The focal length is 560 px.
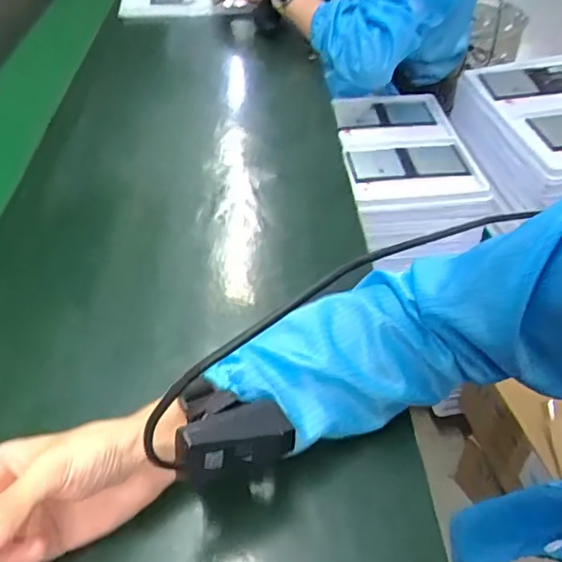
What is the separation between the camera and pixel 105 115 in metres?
1.166

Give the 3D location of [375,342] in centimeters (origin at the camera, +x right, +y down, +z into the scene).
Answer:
(6.7, 4.4, 39.7)

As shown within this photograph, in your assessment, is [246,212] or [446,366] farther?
[246,212]

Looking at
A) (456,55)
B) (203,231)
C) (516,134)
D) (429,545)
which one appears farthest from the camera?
(456,55)

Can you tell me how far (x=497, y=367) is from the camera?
0.385 meters

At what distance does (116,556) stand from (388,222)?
22.53 inches

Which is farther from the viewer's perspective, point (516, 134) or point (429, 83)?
point (429, 83)

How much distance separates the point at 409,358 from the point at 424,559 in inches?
5.09

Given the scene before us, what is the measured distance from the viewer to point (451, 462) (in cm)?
122.8

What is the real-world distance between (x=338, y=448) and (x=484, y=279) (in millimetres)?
164

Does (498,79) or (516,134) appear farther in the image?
(498,79)

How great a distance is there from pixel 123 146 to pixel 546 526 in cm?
101.4

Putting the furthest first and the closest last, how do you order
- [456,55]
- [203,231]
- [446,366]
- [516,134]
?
[456,55] → [516,134] → [203,231] → [446,366]

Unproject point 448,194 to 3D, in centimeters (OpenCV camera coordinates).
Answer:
(23.8, -12.4, 79.3)

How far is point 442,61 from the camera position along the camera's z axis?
1119mm

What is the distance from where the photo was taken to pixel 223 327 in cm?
58.2

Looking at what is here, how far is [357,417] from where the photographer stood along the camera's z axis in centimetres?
39.0

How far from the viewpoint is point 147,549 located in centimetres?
37.5

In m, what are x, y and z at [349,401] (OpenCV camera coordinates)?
(0.048, 0.083, 0.386)

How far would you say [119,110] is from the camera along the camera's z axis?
1.159 m

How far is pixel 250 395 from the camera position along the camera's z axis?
366mm

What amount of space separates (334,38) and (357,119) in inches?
5.48

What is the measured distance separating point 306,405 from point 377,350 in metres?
0.064
